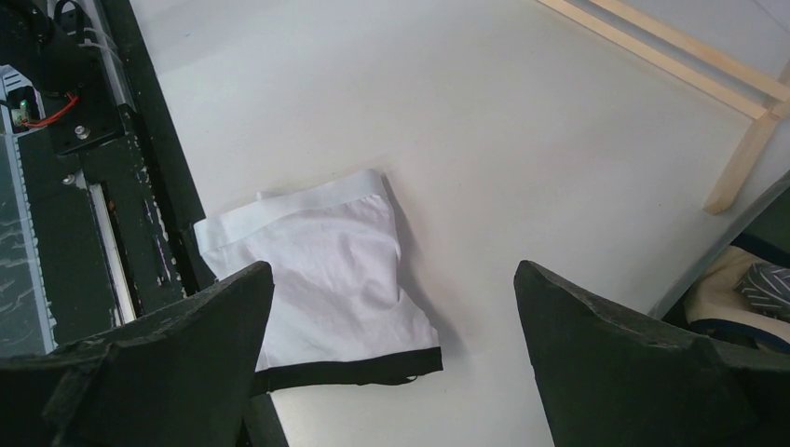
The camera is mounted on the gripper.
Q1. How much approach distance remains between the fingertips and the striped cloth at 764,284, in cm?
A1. 8 cm

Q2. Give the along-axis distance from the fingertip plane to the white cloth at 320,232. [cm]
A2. 14 cm

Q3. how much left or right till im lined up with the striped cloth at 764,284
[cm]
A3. right: 30 cm

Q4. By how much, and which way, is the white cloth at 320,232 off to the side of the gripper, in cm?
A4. left: 7 cm

